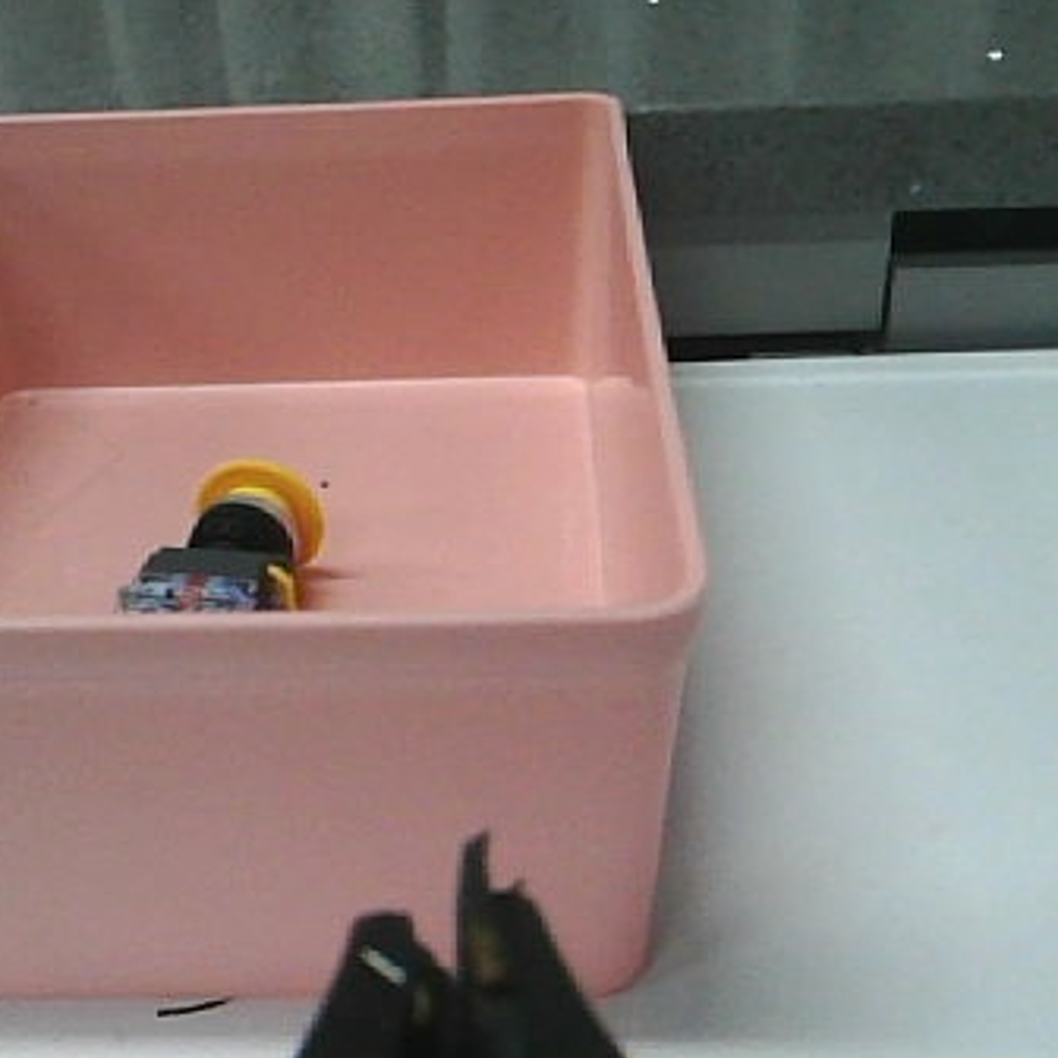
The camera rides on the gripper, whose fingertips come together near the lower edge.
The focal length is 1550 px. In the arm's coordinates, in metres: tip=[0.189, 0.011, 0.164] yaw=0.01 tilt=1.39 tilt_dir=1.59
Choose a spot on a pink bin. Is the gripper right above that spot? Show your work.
Pink bin: at (51, 738)
Going straight down, the gripper lands: below the image
Offset right in the image: about -0.077 m
Offset up in the image: about 0.144 m
Image right, in the arm's axes = (cos(yaw), sin(yaw)) = (cos(0.01), sin(0.01)) = (1.000, 0.010)
Image up, in the arm's axes = (-sin(yaw), cos(yaw)) = (-0.010, 1.000)
Move = offset right * image right + offset up * image up = -0.077 * (1.000, 0.010) + 0.144 * (-0.010, 1.000) = (-0.078, 0.143) m
New position = tip + move = (0.189, 0.011) + (-0.078, 0.143) = (0.111, 0.154) m
Distance to move = sqrt((-0.078)^2 + 0.143^2) = 0.163 m
Lined up (within 0.02 m)? 0.163 >= 0.02, so no
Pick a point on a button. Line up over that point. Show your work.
Button: at (231, 540)
Going straight down, the gripper lands: below the image
Offset right in the image: about -0.065 m
Offset up in the image: about 0.289 m
Image right, in the arm's axes = (cos(yaw), sin(yaw)) = (cos(0.01), sin(0.01)) = (1.000, 0.010)
Image up, in the arm's axes = (-sin(yaw), cos(yaw)) = (-0.010, 1.000)
Move = offset right * image right + offset up * image up = -0.065 * (1.000, 0.010) + 0.289 * (-0.010, 1.000) = (-0.068, 0.288) m
New position = tip + move = (0.189, 0.011) + (-0.068, 0.288) = (0.121, 0.299) m
Distance to move = sqrt((-0.068)^2 + 0.288^2) = 0.296 m
Lined up to begin with (within 0.02 m)? 0.296 >= 0.02, so no
